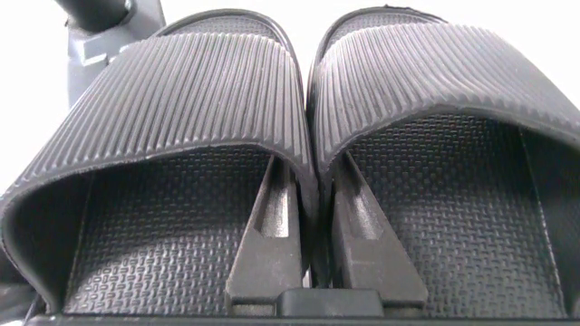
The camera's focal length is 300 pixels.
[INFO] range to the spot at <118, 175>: 111 mm
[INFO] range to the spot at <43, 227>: 88 mm
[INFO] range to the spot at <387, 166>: 119 mm
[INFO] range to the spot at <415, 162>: 118 mm
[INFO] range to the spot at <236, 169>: 117 mm
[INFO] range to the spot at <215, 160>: 118 mm
